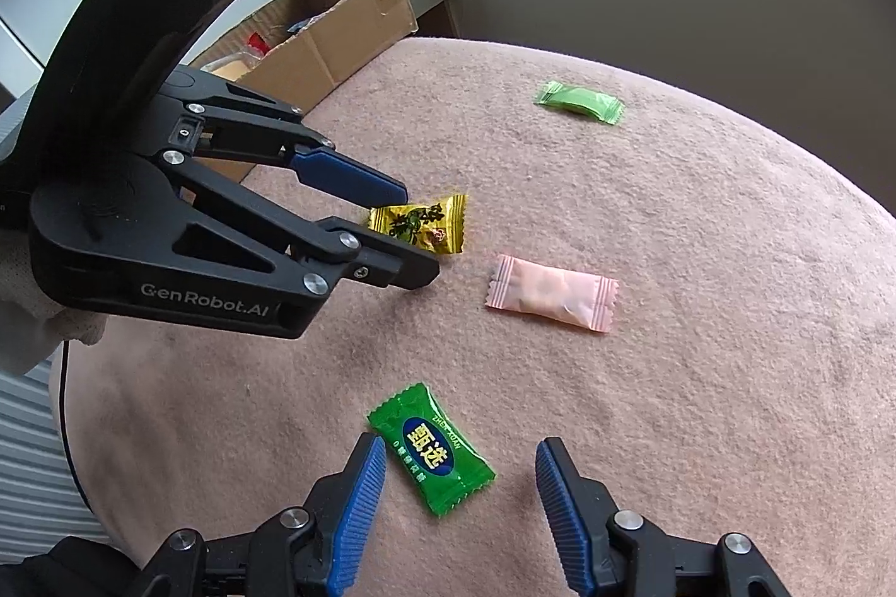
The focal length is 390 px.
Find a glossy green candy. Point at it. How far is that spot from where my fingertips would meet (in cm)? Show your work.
Where the fingertips would meet: at (459, 453), depth ≈ 12.9 cm
Glossy green candy: at (441, 461), depth ≈ 13.1 cm
Ahead = object depth - fingertip depth = 13.1 - 12.9 = 0.2 cm
Right of the fingertips ≈ -0.6 cm
Down from the fingertips ≈ 0.3 cm
Distance = √(ahead² + right² + down²) = √(0.2² + (-0.6)² + 0.3²) = 0.7 cm
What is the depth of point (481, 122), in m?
0.188
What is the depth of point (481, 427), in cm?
13.9
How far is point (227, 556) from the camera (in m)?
0.064
